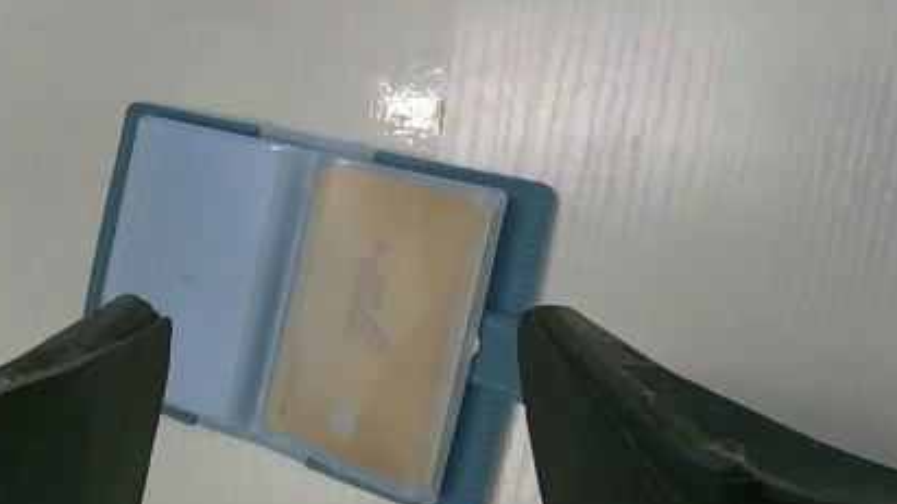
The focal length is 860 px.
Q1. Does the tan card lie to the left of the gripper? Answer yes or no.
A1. no

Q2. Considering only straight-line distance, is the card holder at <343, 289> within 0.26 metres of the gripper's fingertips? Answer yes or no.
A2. yes

